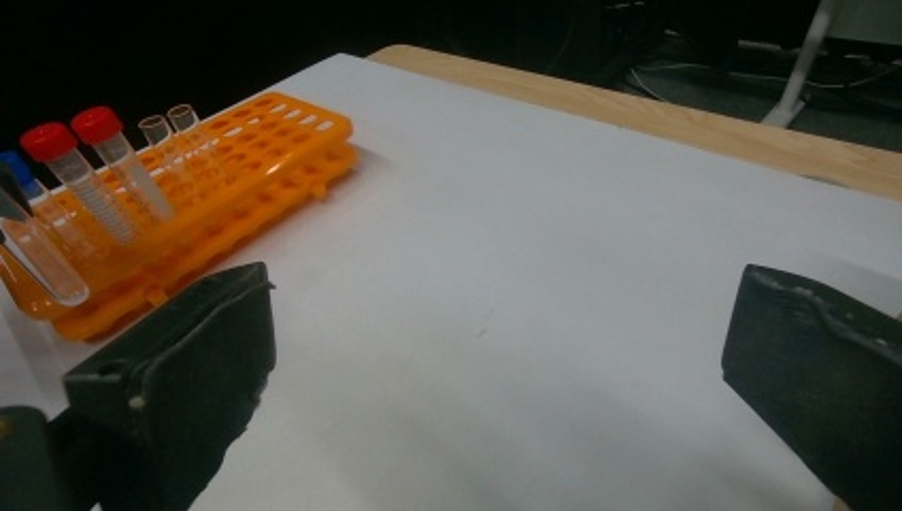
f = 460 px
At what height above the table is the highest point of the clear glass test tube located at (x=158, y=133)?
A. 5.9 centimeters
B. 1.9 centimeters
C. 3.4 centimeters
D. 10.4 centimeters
D. 10.4 centimeters
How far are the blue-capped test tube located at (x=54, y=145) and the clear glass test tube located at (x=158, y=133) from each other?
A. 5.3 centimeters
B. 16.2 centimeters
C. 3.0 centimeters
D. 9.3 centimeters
A. 5.3 centimeters
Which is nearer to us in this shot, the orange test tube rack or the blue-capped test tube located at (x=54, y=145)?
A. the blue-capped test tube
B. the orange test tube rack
A. the blue-capped test tube
